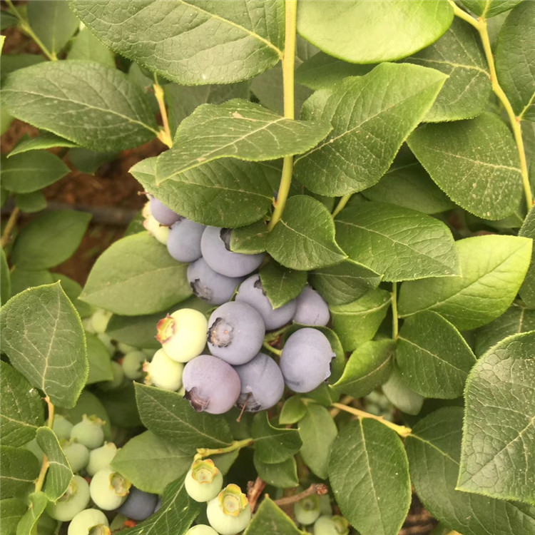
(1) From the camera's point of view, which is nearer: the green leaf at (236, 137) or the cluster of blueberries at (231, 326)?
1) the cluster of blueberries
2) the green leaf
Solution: 2
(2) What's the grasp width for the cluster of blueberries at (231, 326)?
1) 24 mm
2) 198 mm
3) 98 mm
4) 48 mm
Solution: 4
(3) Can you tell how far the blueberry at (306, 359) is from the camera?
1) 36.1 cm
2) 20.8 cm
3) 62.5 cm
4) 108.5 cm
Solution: 2
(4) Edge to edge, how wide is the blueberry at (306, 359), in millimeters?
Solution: 16 mm
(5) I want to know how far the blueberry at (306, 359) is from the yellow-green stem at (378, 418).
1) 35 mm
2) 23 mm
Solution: 1
